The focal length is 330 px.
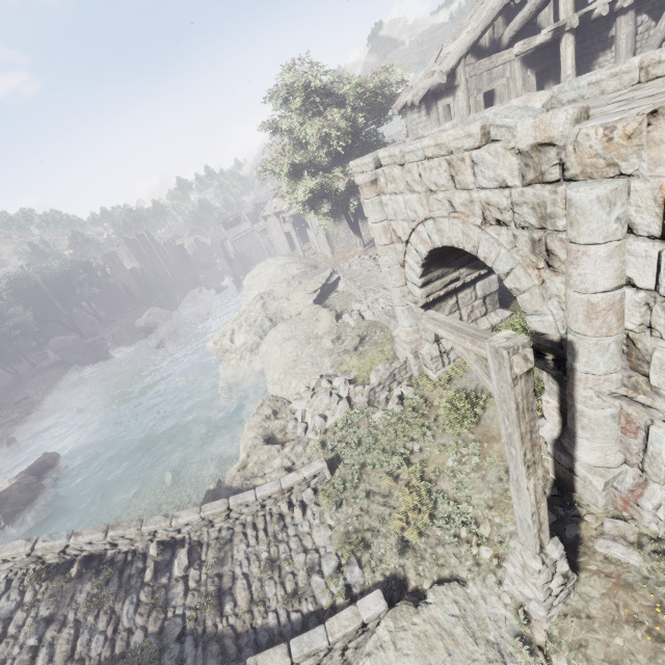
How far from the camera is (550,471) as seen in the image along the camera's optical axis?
20.6 ft

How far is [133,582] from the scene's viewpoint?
7.71 metres

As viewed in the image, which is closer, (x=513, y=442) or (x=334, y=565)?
(x=513, y=442)

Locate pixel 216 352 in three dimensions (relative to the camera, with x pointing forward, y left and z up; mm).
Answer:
(20906, 7285, -1274)

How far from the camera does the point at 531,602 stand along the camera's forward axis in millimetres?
5078

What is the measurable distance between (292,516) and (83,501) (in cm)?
1371

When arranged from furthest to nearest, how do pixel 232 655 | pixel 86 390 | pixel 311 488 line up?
1. pixel 86 390
2. pixel 311 488
3. pixel 232 655

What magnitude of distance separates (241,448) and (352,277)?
12.0 meters

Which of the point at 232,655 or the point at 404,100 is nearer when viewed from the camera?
the point at 232,655

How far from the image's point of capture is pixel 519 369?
3178 mm

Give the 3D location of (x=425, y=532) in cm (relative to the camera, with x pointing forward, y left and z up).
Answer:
(712, -199, -429)

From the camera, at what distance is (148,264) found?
7531cm

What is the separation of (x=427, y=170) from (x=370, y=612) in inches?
326

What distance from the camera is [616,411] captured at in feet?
15.8

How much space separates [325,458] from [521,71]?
17.1 metres

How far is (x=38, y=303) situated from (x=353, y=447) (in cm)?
5514

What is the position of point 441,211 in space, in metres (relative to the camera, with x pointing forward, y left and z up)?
(6.36, -2.08, 2.32)

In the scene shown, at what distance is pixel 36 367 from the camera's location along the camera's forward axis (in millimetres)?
40375

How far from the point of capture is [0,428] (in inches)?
1054

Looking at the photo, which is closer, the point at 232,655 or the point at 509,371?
the point at 509,371

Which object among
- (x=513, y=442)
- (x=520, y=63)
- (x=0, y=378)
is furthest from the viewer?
(x=0, y=378)

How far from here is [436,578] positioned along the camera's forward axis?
6438 millimetres

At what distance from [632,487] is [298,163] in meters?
22.6
